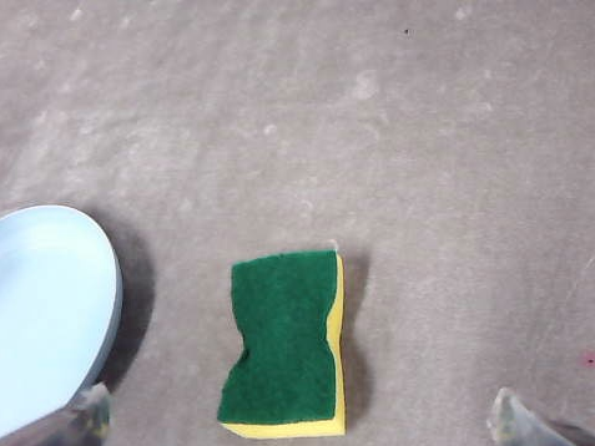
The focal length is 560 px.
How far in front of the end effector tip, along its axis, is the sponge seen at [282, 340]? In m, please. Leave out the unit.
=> 0.160
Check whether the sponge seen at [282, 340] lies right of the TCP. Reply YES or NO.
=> NO
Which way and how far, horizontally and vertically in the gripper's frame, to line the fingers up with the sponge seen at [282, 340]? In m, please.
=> left by 0.013, down by 0.060
